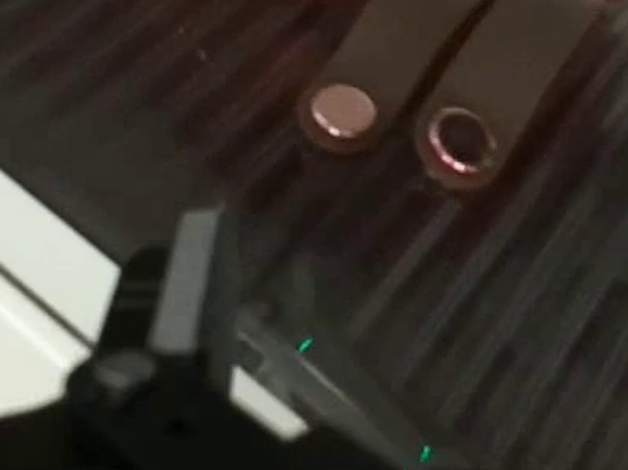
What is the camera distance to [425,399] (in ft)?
0.78

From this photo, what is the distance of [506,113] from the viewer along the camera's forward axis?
10.60 inches

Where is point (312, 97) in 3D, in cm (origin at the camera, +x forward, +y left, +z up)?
(26.2, 0.0, 3.1)

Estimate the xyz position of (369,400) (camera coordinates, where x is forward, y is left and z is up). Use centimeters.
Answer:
(23.4, -1.1, -3.2)

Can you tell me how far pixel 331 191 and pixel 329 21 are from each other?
0.160 feet

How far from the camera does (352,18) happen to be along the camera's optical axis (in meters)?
0.28

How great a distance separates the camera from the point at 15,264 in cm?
22.2

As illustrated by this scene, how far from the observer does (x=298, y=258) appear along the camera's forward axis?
0.802 feet

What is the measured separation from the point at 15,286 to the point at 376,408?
2.89 inches

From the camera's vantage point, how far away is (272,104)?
0.862 feet

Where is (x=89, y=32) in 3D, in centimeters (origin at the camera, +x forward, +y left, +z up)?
(25.8, 5.0, 4.5)

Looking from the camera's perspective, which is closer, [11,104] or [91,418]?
[91,418]

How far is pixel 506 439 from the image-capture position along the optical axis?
0.24 meters

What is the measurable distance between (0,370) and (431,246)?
0.09m

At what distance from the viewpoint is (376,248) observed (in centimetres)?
25.2

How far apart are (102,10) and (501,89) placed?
9.5 centimetres

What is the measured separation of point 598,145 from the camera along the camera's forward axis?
284mm

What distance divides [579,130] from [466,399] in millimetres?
81
